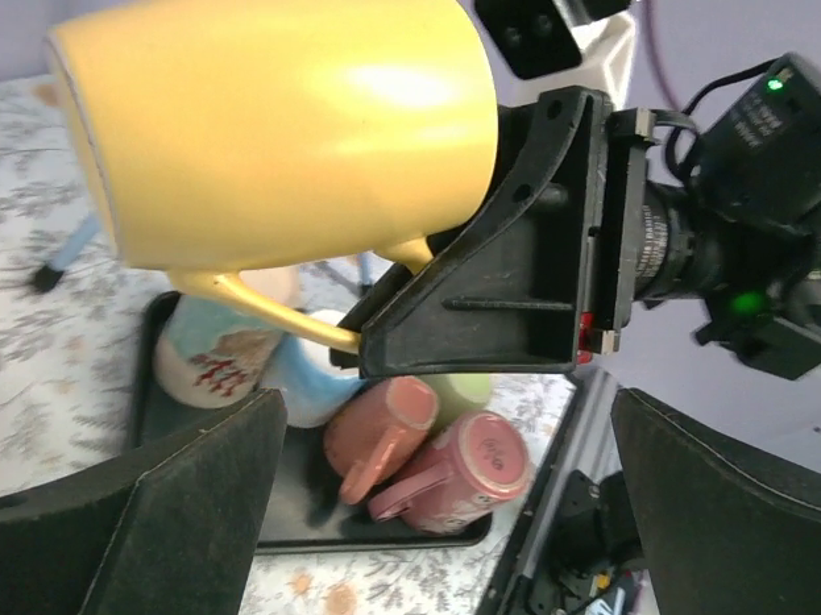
<question>If the robot pushed the pink mug seen at 471,470 sideways toward the tall patterned mug seen at 214,345, would it push to the right or left, as seen by the camera?</question>
<answer>Left</answer>
<question>If you ran a tape measure from the lens to each object, which of the yellow mug seen at 281,121 or the pink mug seen at 471,470 would give the smaller reading?</question>
<answer>The yellow mug</answer>
<question>Would a depth camera at this viewpoint give the tall patterned mug seen at 214,345 a lesser depth reading than the yellow mug seen at 281,121?</question>
<answer>No</answer>
<question>For someone opposite the camera, to bring the pink mug seen at 471,470 closer to the yellow mug seen at 281,121, should I say move it to your right or left?</question>
<answer>Right</answer>
<question>If you convert top-origin pixel y to y-up coordinates using y' = height - y, which has the larger y', the tall patterned mug seen at 214,345 or the pink mug seen at 471,470?</question>
<answer>The tall patterned mug</answer>
<question>Which way, right or left, should you tell someone standing in front of the camera and facing it to turn so the yellow mug seen at 281,121 is straight ahead?</question>
<answer>Right</answer>
